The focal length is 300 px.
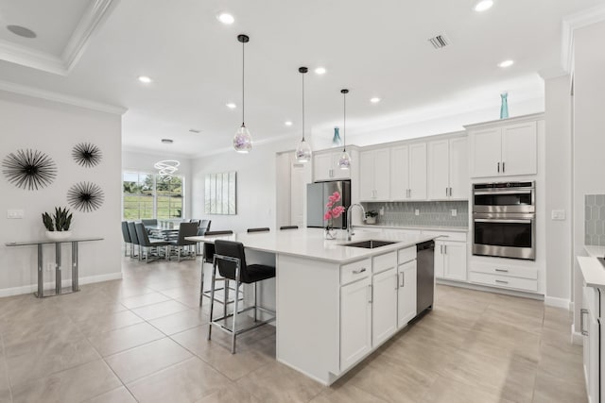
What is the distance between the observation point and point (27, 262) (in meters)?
4.14

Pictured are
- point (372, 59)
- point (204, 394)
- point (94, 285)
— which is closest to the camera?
point (204, 394)

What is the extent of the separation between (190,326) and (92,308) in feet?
4.75

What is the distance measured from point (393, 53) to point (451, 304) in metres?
3.01

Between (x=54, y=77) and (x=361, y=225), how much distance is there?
500 cm

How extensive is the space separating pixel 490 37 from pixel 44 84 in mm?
5300

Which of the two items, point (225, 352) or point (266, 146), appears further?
point (266, 146)

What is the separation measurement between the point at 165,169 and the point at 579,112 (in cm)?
815

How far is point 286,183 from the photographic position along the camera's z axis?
707cm

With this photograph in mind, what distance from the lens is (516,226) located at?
3.92 m

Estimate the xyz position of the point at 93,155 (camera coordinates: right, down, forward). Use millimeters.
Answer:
(-3264, -722, 4684)

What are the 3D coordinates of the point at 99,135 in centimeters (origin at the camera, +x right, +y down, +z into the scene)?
(-322, -105, 477)

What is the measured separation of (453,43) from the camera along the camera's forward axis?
9.79ft

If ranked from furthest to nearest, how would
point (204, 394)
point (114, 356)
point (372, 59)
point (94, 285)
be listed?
point (94, 285), point (372, 59), point (114, 356), point (204, 394)

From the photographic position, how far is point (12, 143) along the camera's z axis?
4.02m

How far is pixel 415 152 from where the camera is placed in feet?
16.4

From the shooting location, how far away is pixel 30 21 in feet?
9.20

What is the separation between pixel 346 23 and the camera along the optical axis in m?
2.65

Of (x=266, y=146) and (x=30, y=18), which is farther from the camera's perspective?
(x=266, y=146)

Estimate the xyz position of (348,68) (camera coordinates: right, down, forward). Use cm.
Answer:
(54, -157, 353)

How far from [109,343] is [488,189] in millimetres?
4731

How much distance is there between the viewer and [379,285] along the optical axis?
241cm
